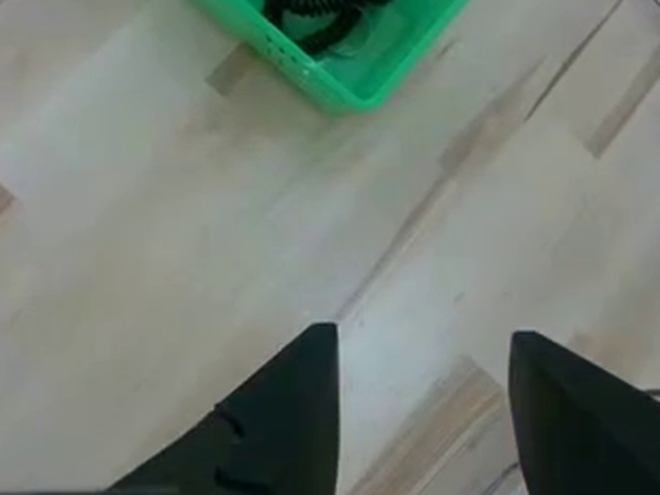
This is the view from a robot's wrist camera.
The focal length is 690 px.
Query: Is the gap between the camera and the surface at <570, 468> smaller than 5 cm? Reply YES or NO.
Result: NO
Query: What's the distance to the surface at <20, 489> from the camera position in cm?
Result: 30.8 cm
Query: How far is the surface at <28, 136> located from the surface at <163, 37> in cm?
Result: 8.3 cm
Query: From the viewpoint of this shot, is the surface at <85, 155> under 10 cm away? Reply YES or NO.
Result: NO
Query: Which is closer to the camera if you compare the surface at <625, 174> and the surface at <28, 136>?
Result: The surface at <28, 136>
